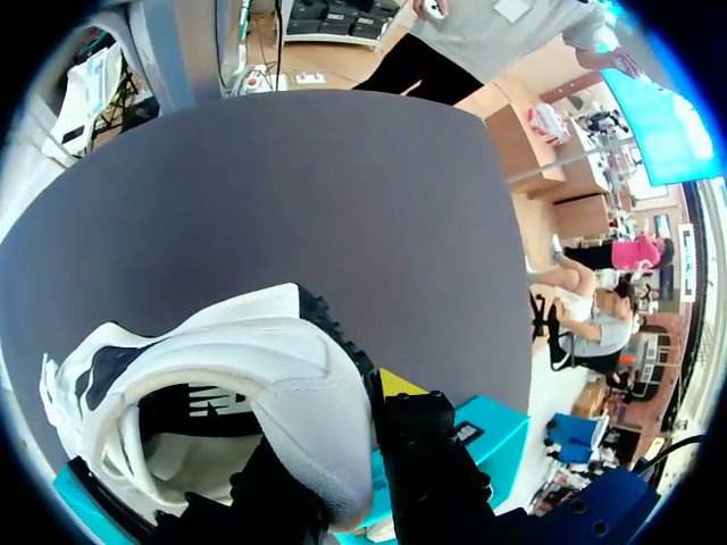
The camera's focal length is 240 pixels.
[request] How far is the point at (417, 312) from me, looking through this camera, in m?
[reply] around 0.376 m
[request] camera to the point at (364, 312) distance pls
I need it in m.
[reply] around 0.344 m
[request] Please compare the point at (378, 217) and the point at (512, 325) and say which is nearer to the camera.
[reply] the point at (378, 217)
[request] Now find how far the point at (187, 250) is from the point at (512, 325). I need it in m.
[reply] around 0.637 m
[request] Which object has the greater depth, the point at (187, 250) or the point at (414, 200)?
[reply] the point at (414, 200)
[request] Depth to the point at (404, 131), please. I need it in m.
[reply] around 0.386 m
